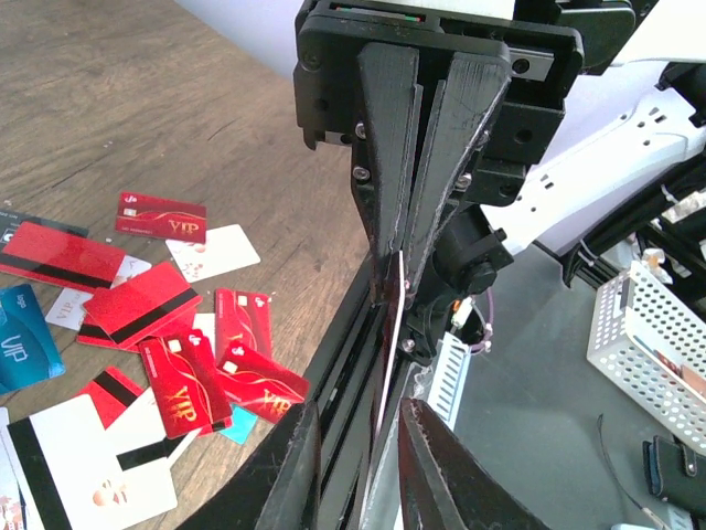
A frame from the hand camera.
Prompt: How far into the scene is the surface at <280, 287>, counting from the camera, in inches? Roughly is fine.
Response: About 18 inches.

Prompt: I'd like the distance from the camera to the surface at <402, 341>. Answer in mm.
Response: 494 millimetres, roughly.

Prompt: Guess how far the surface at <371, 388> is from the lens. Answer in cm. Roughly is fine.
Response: Roughly 45 centimetres from the viewpoint.

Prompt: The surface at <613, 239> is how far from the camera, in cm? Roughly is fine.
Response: 72 centimetres, roughly.

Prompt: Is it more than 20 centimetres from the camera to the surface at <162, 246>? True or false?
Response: true

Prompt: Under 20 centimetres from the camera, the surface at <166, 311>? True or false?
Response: false

